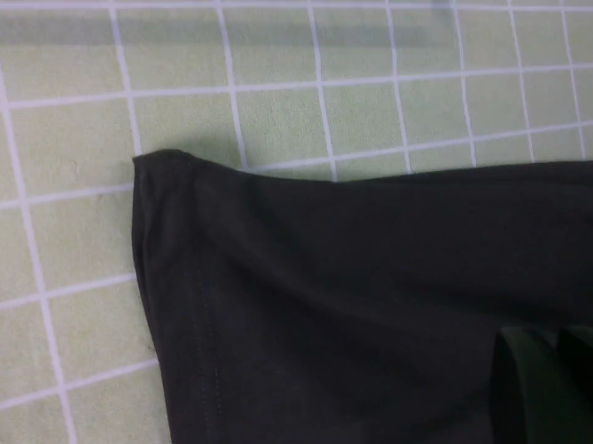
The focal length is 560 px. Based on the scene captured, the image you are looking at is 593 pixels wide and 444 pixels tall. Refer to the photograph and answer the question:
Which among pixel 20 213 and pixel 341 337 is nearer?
pixel 20 213

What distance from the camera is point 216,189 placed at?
0.254 meters

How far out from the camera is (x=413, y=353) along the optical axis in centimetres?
29.5

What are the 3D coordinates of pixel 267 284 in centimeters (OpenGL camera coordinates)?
(-1.4, -3.0, -26.7)

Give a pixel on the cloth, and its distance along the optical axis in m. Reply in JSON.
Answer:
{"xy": [207, 246], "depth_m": 0.255}

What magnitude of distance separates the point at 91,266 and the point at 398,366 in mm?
159

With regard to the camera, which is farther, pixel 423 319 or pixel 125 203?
pixel 423 319

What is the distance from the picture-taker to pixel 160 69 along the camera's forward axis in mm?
255

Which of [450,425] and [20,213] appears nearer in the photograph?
[20,213]

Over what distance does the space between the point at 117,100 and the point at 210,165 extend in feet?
0.156

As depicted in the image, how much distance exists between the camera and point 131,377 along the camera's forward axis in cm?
24.6

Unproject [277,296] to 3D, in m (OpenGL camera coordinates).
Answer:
(-0.009, -0.036, -0.269)

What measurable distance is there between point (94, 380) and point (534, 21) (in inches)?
12.67

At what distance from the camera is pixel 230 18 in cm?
26.9

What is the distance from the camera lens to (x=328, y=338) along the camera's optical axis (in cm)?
28.0

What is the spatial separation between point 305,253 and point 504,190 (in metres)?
0.137

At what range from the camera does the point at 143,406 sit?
247mm

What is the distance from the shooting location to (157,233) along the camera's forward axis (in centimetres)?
24.8
